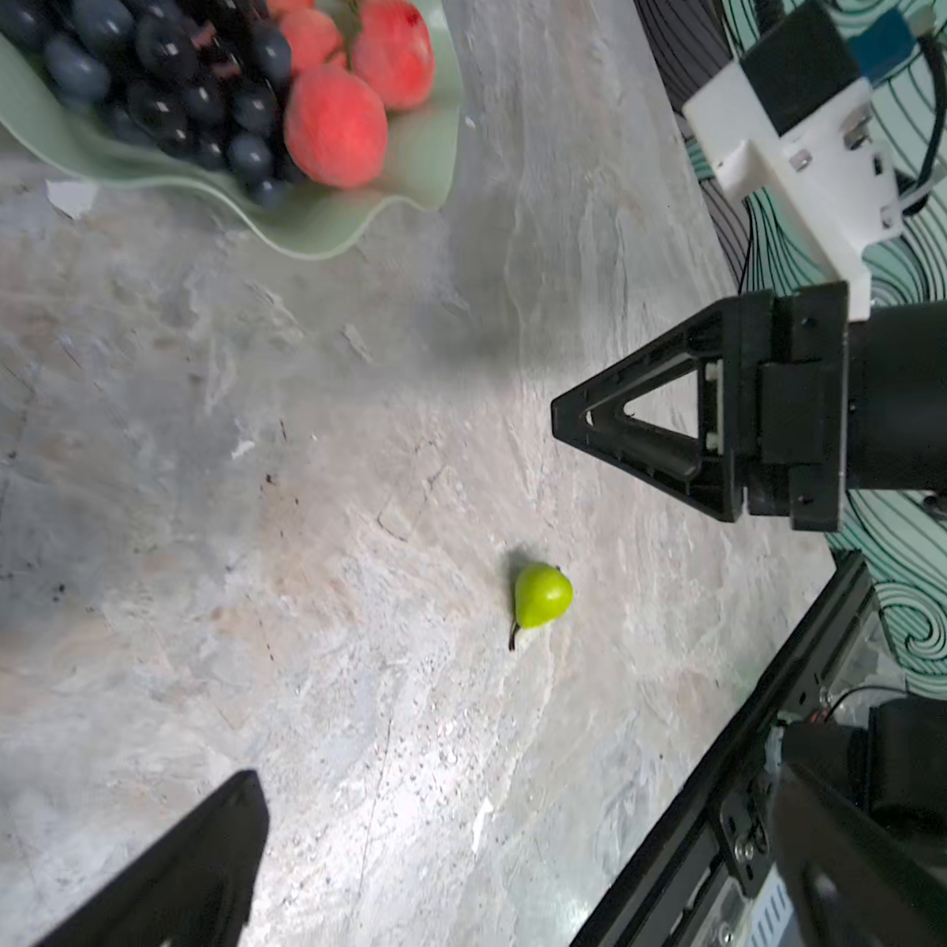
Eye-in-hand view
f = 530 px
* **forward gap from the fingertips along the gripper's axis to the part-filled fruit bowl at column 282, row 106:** 8.0 inches
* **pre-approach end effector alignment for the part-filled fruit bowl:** 3.8 inches left, 4.7 inches up
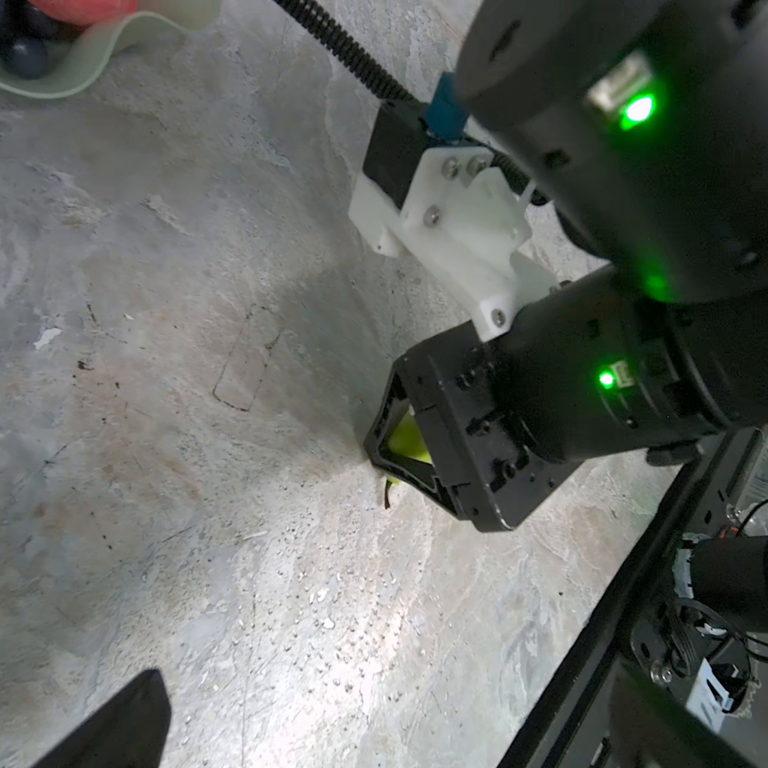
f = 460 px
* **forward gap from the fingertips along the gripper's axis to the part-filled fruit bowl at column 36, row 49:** 6.9 inches
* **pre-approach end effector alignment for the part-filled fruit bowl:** 5.6 inches left, 5.2 inches up
